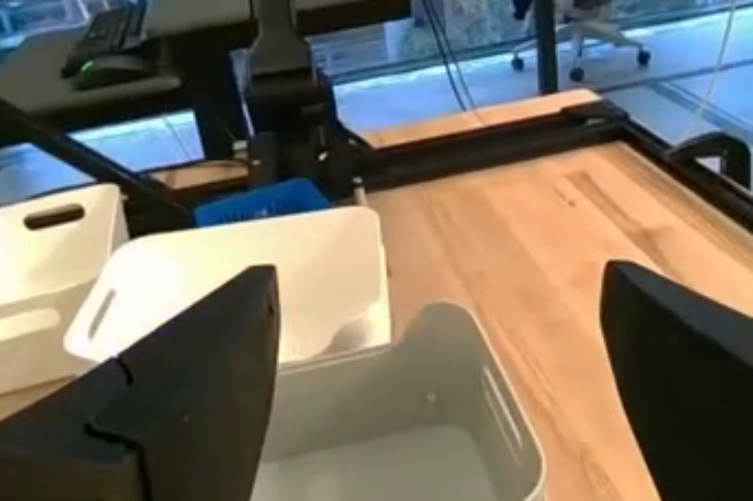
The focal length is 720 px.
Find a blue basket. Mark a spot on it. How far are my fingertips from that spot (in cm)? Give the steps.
Where the fingertips would meet: at (450, 291), depth ≈ 10.9 cm
Blue basket: at (271, 194), depth ≈ 70.2 cm
Forward = object depth − fingertip depth = 70.2 − 10.9 = 59.3 cm
Right of the fingertips ≈ -11.9 cm
Down from the fingertips ≈ 0.6 cm
Distance = √(forward² + right² + down²) = √(59.3² + (-11.9)² + 0.6²) = 60.5 cm
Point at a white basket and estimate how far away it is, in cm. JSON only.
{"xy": [47, 238], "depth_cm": 67.7}
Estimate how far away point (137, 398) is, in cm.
6.5
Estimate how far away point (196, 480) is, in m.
0.070
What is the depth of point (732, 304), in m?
0.533
